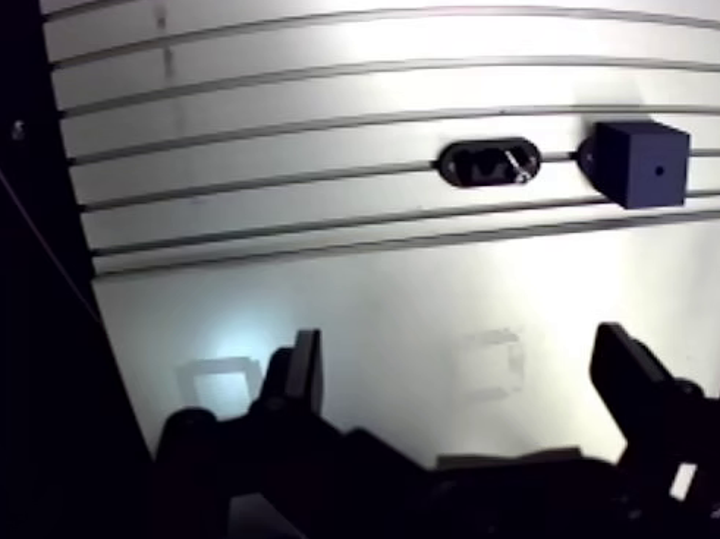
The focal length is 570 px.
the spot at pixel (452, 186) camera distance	548 mm
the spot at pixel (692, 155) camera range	558 mm
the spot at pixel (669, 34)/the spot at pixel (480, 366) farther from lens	the spot at pixel (480, 366)
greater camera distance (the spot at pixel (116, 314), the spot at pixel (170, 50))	the spot at pixel (116, 314)
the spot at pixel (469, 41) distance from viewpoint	493 mm
